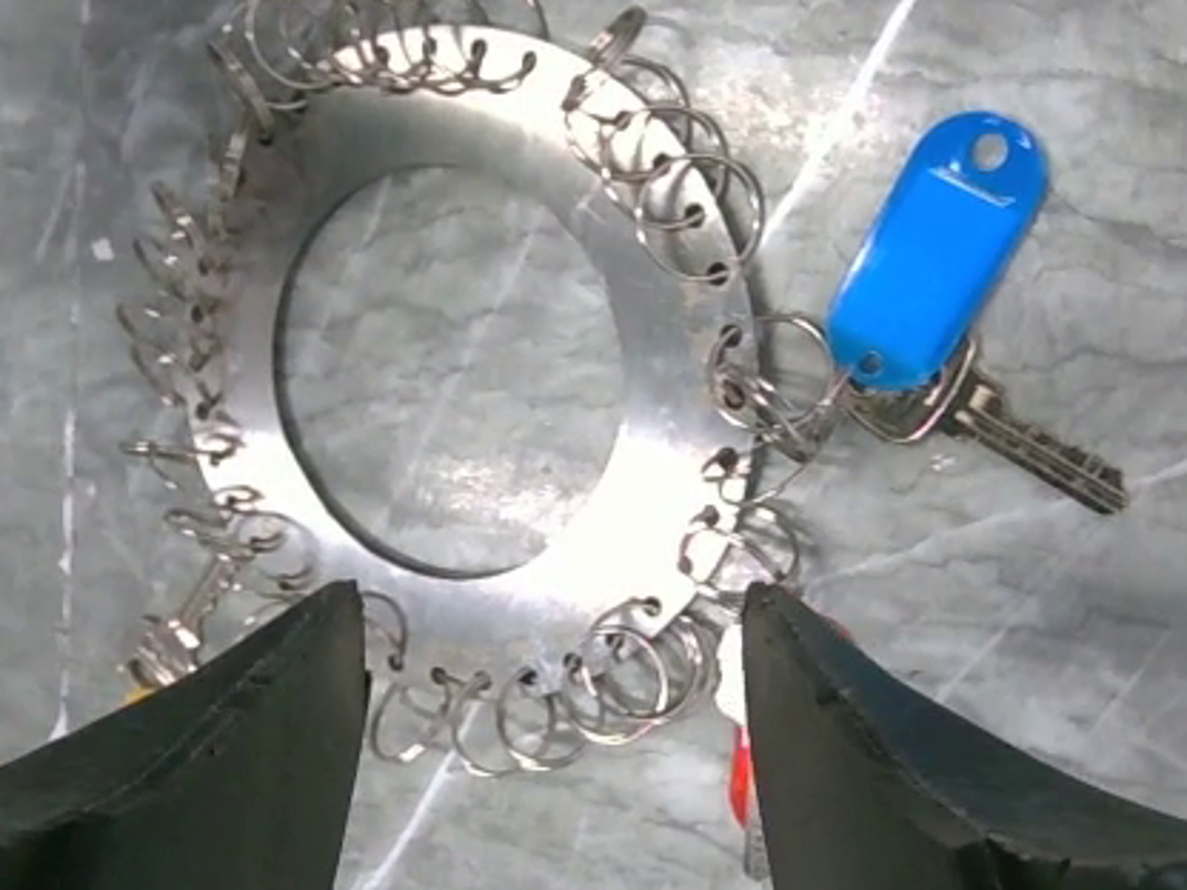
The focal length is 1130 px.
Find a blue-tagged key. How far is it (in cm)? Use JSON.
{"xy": [945, 235], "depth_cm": 18.6}
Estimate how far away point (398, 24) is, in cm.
22.7
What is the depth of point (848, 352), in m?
0.196
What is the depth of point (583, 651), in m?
0.234
